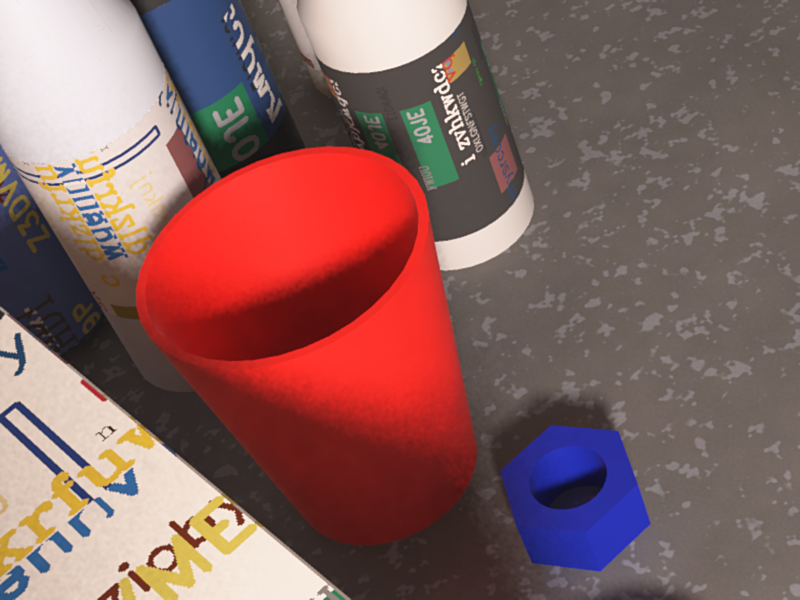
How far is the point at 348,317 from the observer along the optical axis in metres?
0.56

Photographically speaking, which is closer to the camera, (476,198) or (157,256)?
(157,256)

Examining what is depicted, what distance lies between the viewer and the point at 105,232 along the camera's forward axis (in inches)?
21.93

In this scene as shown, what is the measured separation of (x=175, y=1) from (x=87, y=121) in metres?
0.08

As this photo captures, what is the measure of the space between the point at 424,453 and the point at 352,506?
29 millimetres

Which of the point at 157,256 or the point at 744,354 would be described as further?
the point at 744,354

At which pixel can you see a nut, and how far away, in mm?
[563,472], 524 mm

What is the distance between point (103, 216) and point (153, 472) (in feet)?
0.67

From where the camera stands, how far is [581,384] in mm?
559

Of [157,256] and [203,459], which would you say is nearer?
[157,256]

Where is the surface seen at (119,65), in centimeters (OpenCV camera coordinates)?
(-8.8, -7.4, 52.5)

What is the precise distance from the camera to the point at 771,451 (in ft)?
1.69

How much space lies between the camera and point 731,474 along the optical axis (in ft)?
1.69

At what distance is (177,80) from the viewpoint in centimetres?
60.3

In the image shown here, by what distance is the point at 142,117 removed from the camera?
539 millimetres

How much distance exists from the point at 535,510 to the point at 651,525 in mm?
38

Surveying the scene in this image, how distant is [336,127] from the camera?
698 millimetres

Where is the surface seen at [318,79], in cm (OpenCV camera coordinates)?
(-3.5, -9.4, 71.1)
